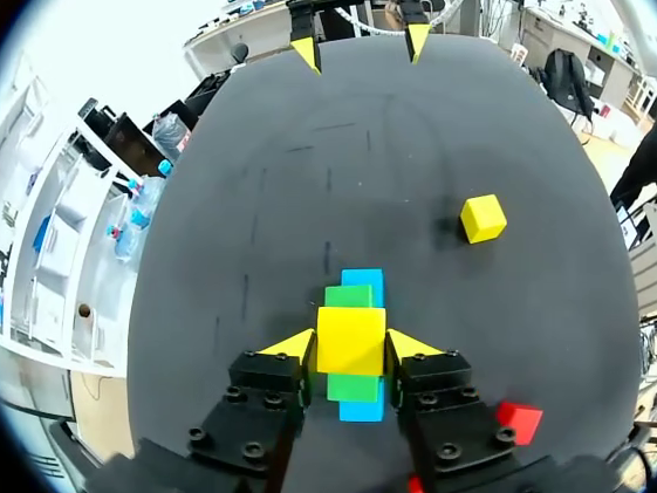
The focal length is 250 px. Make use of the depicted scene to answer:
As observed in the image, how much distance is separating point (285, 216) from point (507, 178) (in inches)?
9.83

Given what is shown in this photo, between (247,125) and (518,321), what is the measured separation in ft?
1.44

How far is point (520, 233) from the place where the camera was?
0.19 meters

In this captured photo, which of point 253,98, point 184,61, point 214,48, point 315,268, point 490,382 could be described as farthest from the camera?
point 214,48

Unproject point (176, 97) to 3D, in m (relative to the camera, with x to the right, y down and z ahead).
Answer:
(-1.555, -1.441, 1.770)

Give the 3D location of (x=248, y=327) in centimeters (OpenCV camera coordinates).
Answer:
(-7.7, 7.7, 21.9)

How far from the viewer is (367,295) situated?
14.6 cm

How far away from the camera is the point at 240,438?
0.162ft

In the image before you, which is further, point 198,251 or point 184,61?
point 184,61

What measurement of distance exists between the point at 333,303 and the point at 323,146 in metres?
0.21

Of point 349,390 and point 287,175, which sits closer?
point 349,390

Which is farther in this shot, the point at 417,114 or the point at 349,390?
the point at 417,114

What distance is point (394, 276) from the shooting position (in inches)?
8.08

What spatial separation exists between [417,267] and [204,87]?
2690mm

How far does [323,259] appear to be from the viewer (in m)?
0.23

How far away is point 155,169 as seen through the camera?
1504mm

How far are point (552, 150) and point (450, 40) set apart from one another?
0.38m

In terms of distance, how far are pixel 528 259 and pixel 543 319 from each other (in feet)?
0.20

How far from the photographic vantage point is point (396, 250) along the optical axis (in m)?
0.21

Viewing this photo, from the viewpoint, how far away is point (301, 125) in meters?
0.32

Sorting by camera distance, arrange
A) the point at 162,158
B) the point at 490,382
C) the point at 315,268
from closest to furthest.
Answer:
the point at 490,382
the point at 315,268
the point at 162,158

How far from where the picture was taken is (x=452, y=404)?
0.192 ft

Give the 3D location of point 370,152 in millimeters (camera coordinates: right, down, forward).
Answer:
(47, -108, 266)
